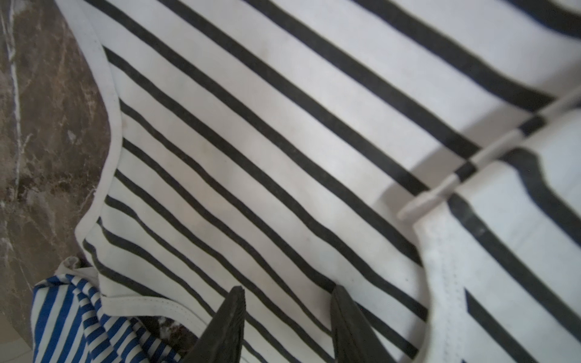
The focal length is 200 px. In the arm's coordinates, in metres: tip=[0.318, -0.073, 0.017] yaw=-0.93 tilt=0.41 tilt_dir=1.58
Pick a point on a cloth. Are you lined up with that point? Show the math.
Cloth: pixel (291, 114)
Going straight down, the gripper lands at: (293, 284)
Error right in the image ≈ 0.000 m
Error up in the image ≈ 0.077 m
Image right, in the arm's axes = (cos(yaw), sin(yaw)) = (cos(-0.93), sin(-0.93)) = (0.598, -0.802)
Image up, in the arm's axes = (-sin(yaw), cos(yaw)) = (0.802, 0.598)
Move = error right × image right + error up × image up = 0.000 × (0.598, -0.802) + 0.077 × (0.802, 0.598) = (0.062, 0.046) m
New position = tip + move = (0.318, -0.073) + (0.062, 0.046) = (0.380, -0.027) m
Length of the move = √(0.062² + 0.046²) = 0.077 m
Lined up (within 0.02 m)? 0.077 ≥ 0.02, so no
